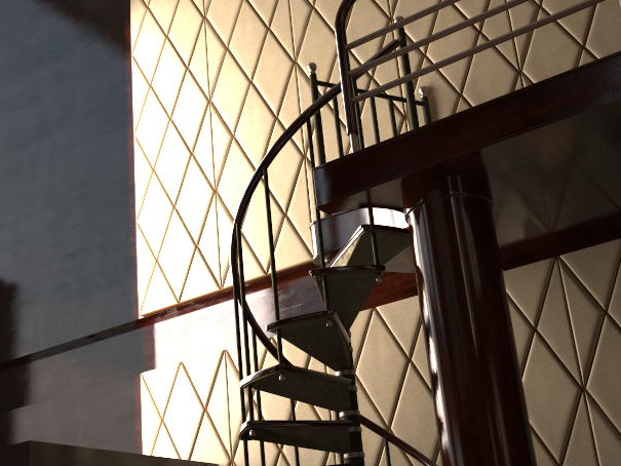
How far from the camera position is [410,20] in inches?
136

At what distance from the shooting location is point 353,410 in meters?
3.61

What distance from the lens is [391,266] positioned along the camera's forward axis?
159 inches

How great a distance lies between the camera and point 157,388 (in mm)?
4962

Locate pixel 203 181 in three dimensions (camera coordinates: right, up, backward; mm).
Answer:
(-611, 295, -5222)

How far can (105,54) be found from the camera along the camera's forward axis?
6.09 metres

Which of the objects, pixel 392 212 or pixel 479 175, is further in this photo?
pixel 392 212

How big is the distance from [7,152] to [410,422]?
373cm

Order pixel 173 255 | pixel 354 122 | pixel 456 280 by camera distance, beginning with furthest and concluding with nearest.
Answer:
pixel 173 255, pixel 354 122, pixel 456 280

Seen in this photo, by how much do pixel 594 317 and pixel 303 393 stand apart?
126 centimetres

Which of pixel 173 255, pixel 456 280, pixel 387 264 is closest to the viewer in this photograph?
pixel 456 280

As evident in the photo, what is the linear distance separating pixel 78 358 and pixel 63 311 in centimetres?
32

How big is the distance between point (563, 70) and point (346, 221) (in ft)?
4.14

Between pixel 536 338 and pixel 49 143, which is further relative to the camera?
pixel 49 143

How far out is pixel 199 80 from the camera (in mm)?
5480

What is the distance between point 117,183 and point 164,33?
39.1 inches

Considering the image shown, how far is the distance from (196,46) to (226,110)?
0.56 metres

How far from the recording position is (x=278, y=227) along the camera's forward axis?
482 centimetres

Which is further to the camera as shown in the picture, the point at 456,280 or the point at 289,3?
the point at 289,3

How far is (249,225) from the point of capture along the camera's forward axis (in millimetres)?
4934

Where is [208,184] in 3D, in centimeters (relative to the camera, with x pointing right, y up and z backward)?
(-58, 28, -520)

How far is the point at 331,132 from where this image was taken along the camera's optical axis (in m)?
4.81

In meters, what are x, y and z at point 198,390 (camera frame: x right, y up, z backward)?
(-0.60, -0.84, -4.80)
